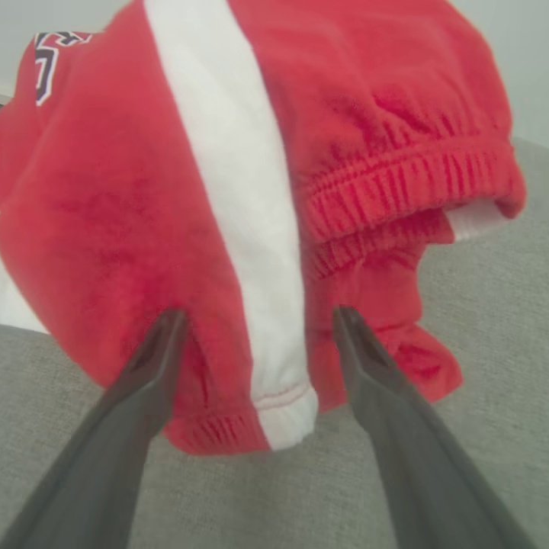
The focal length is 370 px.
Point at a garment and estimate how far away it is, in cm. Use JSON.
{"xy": [106, 229], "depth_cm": 8.6}
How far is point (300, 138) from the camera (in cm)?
8.4
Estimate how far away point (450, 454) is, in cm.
6.1
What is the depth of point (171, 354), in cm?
8.6
